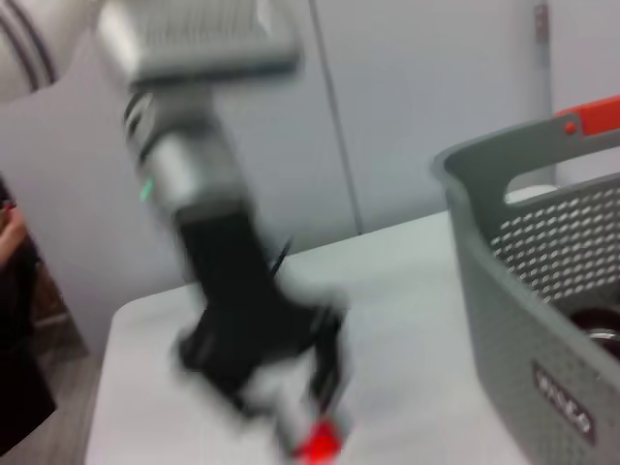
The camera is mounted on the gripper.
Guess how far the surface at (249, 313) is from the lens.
345 mm

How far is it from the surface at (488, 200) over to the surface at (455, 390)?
155 mm

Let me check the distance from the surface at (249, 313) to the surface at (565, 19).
534 mm

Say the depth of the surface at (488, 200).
441 mm

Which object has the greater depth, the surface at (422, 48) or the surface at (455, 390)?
The surface at (422, 48)

